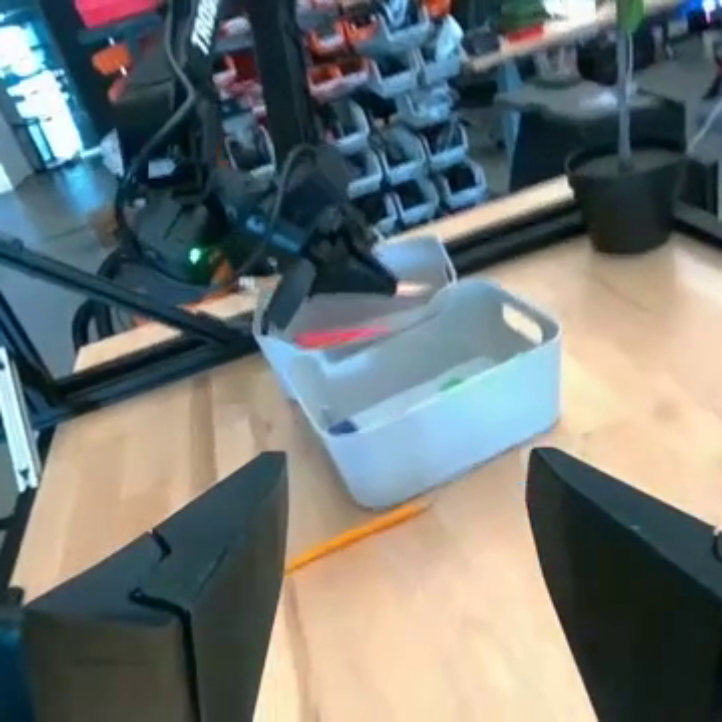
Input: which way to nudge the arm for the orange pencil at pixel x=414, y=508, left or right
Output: right
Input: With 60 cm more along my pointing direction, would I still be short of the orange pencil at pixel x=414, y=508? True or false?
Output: false
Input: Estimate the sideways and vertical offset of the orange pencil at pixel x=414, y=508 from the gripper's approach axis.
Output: right by 4.0 cm and down by 20.6 cm
